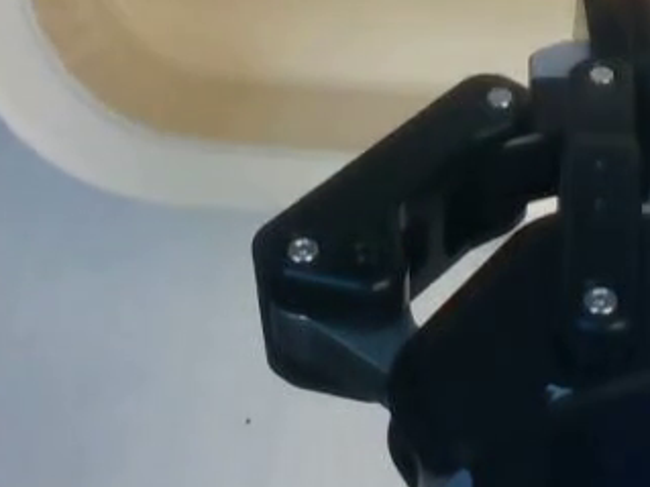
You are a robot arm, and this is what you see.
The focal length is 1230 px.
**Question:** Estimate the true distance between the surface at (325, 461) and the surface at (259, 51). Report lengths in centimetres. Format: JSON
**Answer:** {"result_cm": 18.4}

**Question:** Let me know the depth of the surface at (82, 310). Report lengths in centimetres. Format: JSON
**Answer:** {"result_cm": 54.7}

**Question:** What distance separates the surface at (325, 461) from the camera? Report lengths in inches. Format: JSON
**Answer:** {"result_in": 21.9}

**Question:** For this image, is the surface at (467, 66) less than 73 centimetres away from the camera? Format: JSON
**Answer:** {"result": true}

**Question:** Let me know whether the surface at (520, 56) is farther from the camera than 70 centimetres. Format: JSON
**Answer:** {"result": false}

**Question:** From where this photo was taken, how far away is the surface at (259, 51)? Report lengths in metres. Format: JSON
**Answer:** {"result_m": 0.512}

